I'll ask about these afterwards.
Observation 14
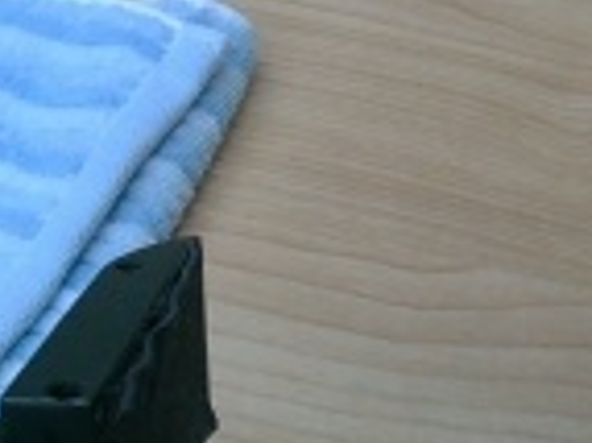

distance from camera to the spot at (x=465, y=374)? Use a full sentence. The depth at the spot at (x=465, y=374) is 17.6 centimetres.
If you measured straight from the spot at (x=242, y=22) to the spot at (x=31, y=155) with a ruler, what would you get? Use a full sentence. The actual distance between the spot at (x=242, y=22) and the spot at (x=31, y=155) is close to 6.3 centimetres.
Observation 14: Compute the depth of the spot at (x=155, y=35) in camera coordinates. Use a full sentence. Seen from the camera, the spot at (x=155, y=35) lies at a depth of 22.1 centimetres.
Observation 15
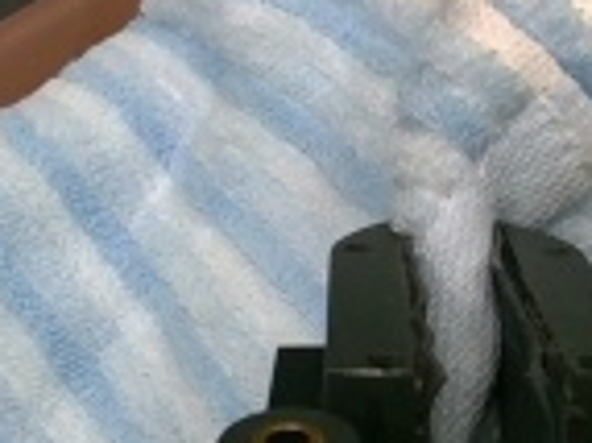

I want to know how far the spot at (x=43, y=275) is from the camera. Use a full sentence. Relative to the camera, the spot at (x=43, y=275) sits at a depth of 15.1 centimetres.
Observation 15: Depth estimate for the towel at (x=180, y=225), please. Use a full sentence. In camera coordinates, the towel at (x=180, y=225) has a depth of 15.4 centimetres.
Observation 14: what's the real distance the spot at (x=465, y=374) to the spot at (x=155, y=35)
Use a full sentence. The distance of the spot at (x=465, y=374) from the spot at (x=155, y=35) is about 11.0 centimetres.
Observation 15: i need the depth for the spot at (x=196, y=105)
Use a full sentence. The distance from the camera to the spot at (x=196, y=105) comes out to 16.5 centimetres.
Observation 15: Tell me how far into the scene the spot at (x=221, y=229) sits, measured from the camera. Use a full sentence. Seen from the camera, the spot at (x=221, y=229) lies at a depth of 14.9 centimetres.
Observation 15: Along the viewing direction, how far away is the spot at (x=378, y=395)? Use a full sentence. The distance from the camera to the spot at (x=378, y=395) is 7.7 centimetres.
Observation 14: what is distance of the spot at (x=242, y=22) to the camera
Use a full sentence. Relative to the camera, the spot at (x=242, y=22) sits at a depth of 23.4 centimetres.
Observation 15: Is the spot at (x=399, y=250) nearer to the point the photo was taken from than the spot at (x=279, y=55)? yep
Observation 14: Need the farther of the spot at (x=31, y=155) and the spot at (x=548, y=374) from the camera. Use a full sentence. Between the spot at (x=31, y=155) and the spot at (x=548, y=374), the greater distance from the camera belongs to the spot at (x=31, y=155).
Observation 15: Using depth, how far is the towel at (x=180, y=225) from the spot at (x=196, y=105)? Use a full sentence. In the real scene, the towel at (x=180, y=225) and the spot at (x=196, y=105) are separated by 2.4 centimetres, point to point.
